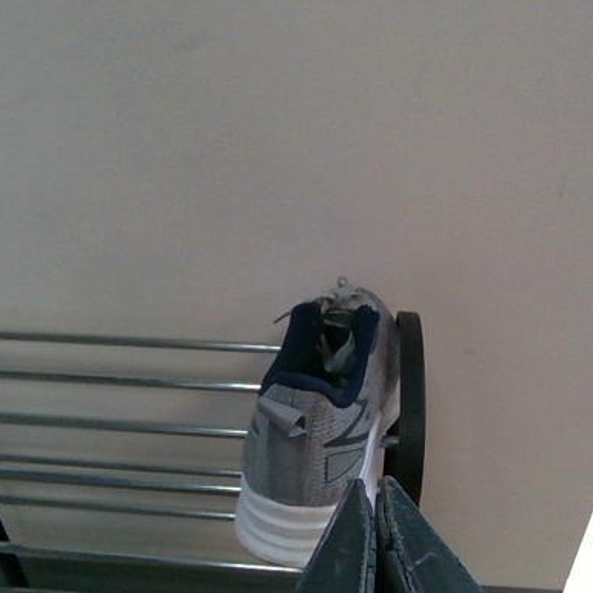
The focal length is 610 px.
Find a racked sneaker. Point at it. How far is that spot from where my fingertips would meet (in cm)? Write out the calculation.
Where the fingertips would meet: pixel (372, 497), depth ~ 10.0 cm
Racked sneaker: pixel (315, 445), depth ~ 30.9 cm
Forward = object depth - fingertip depth = 30.9 - 10.0 = 20.9 cm
Right of the fingertips ~ -1.2 cm
Down from the fingertips ~ 2.1 cm
Total distance = sqrt(forward**2 + right**2 + down**2) = sqrt(20.9**2 + (-1.2)**2 + 2.1**2) = 21.0 cm
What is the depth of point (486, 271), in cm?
52.7
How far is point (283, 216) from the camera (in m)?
0.51
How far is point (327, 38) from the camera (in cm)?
43.5
